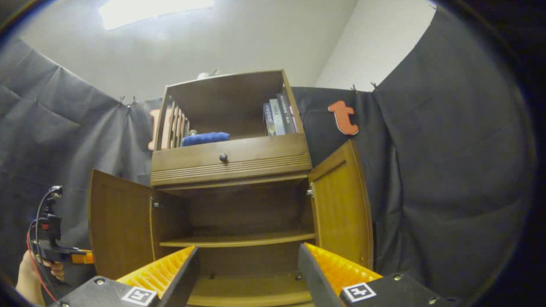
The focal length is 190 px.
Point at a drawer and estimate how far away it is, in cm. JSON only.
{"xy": [229, 160], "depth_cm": 61.5}
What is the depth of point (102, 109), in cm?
86.7
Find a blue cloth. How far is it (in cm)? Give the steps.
Location: (205, 139)
Opposite edges: (181, 141), (230, 135)
Span in pixels = sqrt((230 - 181)^2 + (141 - 135)^2) = 49 px
Actual span: about 18.5 cm
Distance from the camera = focal length * actual span / span in pixels = 190 * 18.5 / 49 = 71.7 cm
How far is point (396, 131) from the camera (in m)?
0.935
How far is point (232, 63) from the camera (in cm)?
217.9
